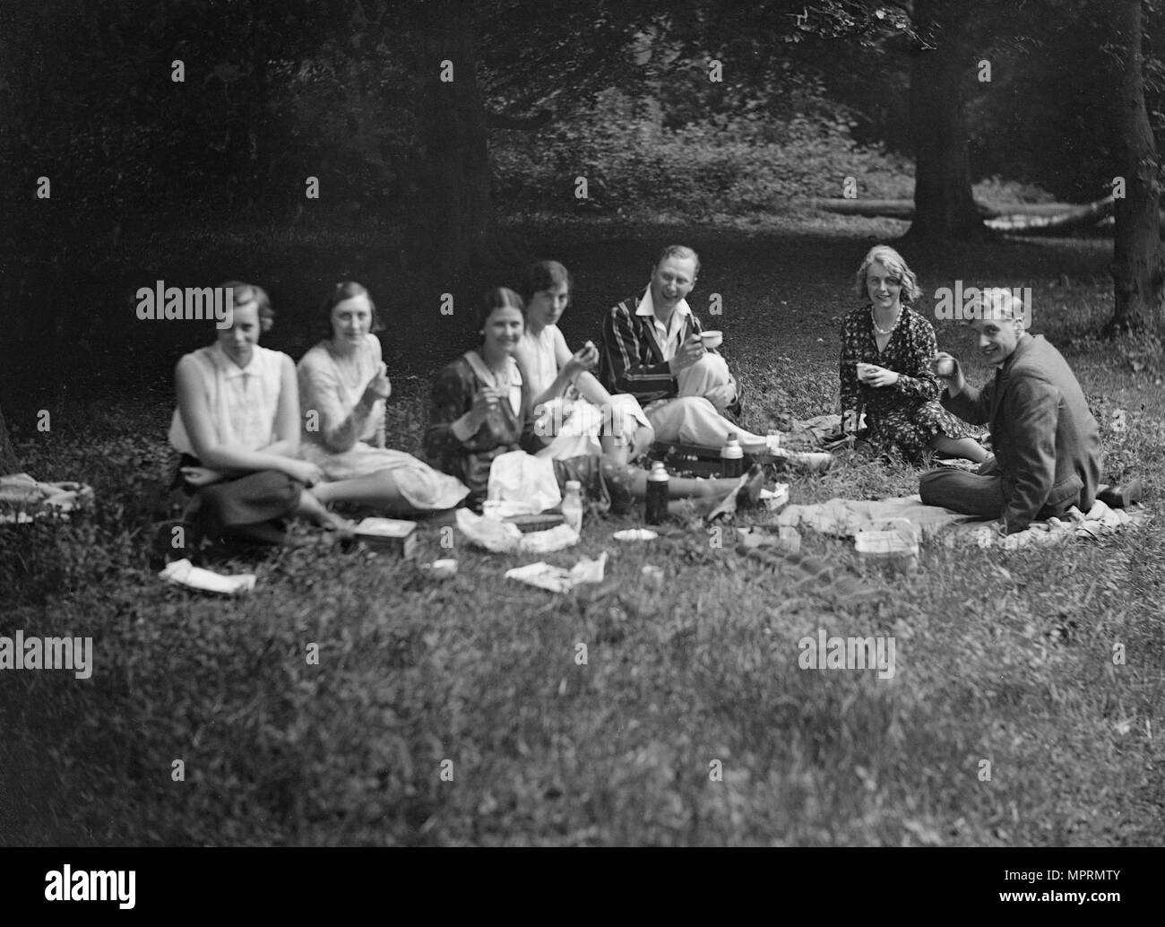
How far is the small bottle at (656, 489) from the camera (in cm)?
662.9
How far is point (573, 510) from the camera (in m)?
6.48
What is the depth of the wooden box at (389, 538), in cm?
603.5
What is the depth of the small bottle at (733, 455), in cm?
694.9
